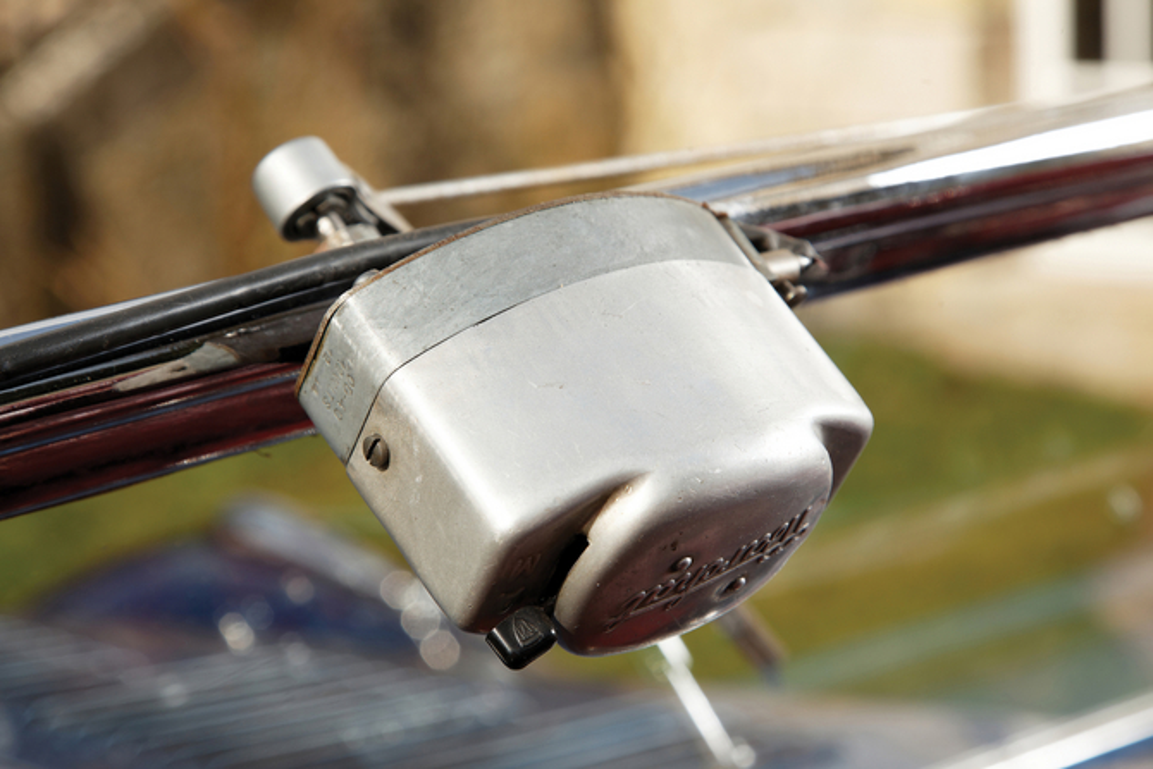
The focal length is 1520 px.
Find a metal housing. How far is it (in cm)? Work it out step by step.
Pixel: (587, 417)
Opposite edges: (303, 375), (850, 463)
Span in pixels = √((850 − 303)² + (463 − 375)²) = 554 px
Physical span ≈ 9.2 cm
Distance = focal length × physical span / span in pixels = 1520 × 9.2 / 554 = 25.2 cm
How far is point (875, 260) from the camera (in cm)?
34.5
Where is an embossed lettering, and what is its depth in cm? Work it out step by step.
Pixel: (713, 570)
Opposite edges: (604, 627), (807, 523)
Span in pixels = √((807 − 604)² + (627 − 523)²) = 228 px
Physical span ≈ 4.0 cm
Distance = focal length × physical span / span in pixels = 1520 × 4.0 / 228 = 26.7 cm
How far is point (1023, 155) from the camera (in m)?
0.343
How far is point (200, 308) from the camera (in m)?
0.258
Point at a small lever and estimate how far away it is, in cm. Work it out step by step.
Pixel: (522, 637)
Opposite edges: (496, 654), (551, 618)
Span in pixels = √((551 − 496)² + (654 − 618)²) = 66 px
Physical span ≈ 1.1 cm
Distance = focal length × physical span / span in pixels = 1520 × 1.1 / 66 = 25.3 cm
